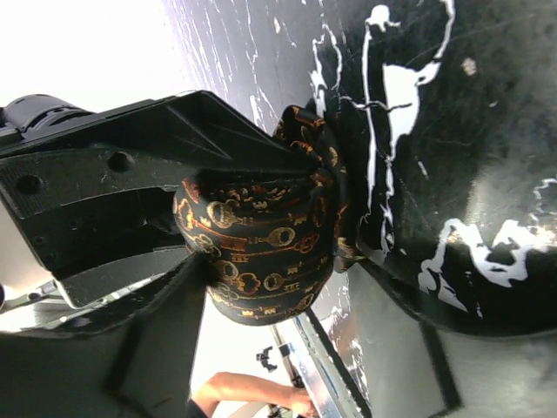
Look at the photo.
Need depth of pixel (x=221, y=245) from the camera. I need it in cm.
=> roughly 12.1 centimetres
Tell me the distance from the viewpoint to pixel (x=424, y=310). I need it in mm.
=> roughly 82 millimetres
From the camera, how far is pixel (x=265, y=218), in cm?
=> roughly 11.6 centimetres
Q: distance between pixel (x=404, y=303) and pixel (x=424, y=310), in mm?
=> roughly 6 millimetres
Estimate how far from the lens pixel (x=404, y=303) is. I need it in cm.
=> roughly 8.6 centimetres
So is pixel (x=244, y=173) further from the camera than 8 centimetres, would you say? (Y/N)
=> Y
